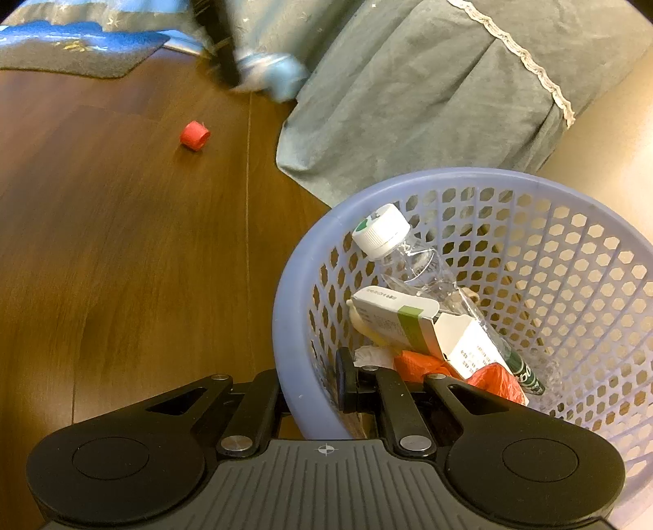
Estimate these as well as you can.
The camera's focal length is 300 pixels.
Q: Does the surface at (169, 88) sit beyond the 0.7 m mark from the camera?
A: No
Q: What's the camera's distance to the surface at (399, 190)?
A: I'd say 18.3 cm.
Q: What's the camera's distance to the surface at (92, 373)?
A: I'd say 15.9 cm.
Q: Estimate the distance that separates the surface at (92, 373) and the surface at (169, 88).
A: ~48.5 cm
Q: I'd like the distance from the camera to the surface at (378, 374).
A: Its depth is about 9.5 cm.
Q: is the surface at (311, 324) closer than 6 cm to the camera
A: No
